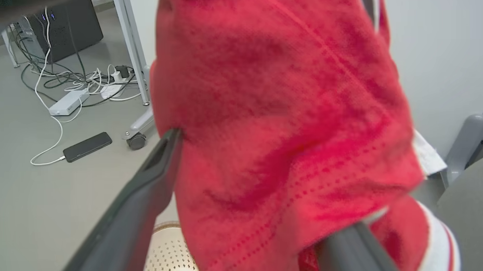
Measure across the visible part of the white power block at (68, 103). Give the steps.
True span ≈ 20.0 cm
Edges: (54, 115), (86, 89)
Apparent span = √((86 - 54)² + (115 - 89)²) = 41 px
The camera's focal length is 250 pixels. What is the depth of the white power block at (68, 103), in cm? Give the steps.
Distance from the camera = focal length · true span / apparent span = 250 · 20.0 / 41 = 122.0 cm
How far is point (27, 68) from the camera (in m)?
1.61
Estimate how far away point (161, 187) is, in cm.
8.0
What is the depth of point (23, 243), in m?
0.63
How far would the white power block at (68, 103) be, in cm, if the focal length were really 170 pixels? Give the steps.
Distance from the camera = focal length · true span / apparent span = 170 · 20.0 / 41 = 82.9 cm
